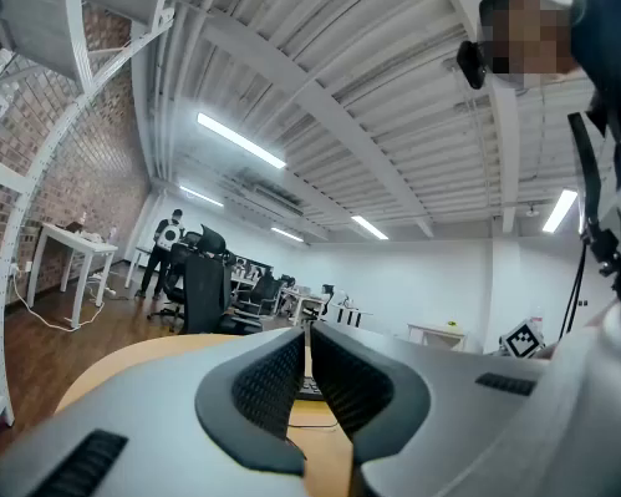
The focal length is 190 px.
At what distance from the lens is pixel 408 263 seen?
152.74 inches

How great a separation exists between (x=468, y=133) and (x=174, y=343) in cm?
285.8

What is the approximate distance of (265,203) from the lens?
4.056 metres

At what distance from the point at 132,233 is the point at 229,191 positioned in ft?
8.310

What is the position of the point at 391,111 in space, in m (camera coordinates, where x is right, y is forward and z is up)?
(0.866, 1.608, 1.433)

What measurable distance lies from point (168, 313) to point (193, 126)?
2.823 m

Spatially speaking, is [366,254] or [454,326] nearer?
[454,326]

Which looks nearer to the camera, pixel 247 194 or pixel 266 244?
pixel 247 194

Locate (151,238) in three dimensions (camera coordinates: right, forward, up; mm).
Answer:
(-3740, 3607, 183)

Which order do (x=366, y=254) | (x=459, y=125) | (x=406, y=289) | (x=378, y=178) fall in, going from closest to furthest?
1. (x=459, y=125)
2. (x=378, y=178)
3. (x=406, y=289)
4. (x=366, y=254)

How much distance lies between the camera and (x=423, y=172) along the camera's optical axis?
236.1 cm

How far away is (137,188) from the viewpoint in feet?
9.127

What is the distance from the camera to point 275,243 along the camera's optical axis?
5.215 meters

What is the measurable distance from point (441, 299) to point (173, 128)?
5.350 m

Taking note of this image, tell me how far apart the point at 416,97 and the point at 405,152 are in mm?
801

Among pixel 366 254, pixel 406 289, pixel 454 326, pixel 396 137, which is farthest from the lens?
pixel 366 254

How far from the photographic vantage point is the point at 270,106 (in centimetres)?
187.1

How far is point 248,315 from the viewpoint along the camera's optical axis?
5.402 ft

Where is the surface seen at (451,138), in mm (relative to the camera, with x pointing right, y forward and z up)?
(1635, 1669, 1236)

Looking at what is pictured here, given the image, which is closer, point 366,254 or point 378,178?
point 378,178

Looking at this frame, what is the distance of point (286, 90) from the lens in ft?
4.650

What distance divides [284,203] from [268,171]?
1112 millimetres

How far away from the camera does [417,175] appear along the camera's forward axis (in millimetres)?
2457
